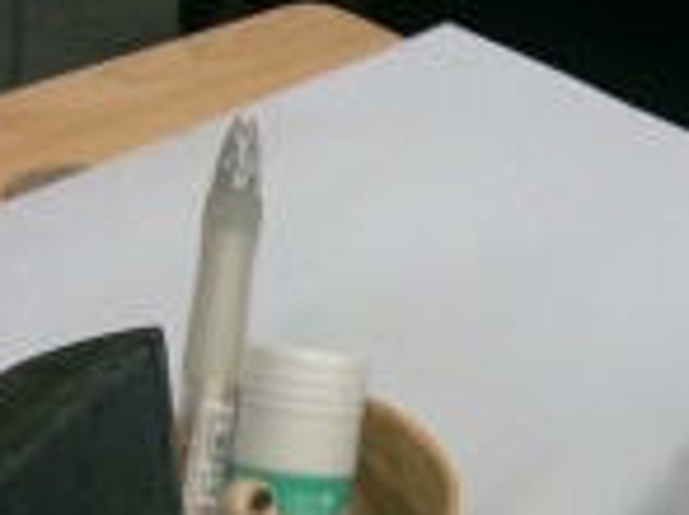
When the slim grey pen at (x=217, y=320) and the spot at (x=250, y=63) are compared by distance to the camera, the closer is the slim grey pen at (x=217, y=320).
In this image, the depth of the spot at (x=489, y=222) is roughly 17.2 inches.
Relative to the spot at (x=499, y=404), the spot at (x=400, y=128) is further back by 5.9 inches.
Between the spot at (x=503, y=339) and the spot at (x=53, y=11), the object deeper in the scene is the spot at (x=53, y=11).
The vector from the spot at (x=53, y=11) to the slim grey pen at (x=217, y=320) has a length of 73.9 inches.
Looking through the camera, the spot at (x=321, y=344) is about 14.4 inches away.
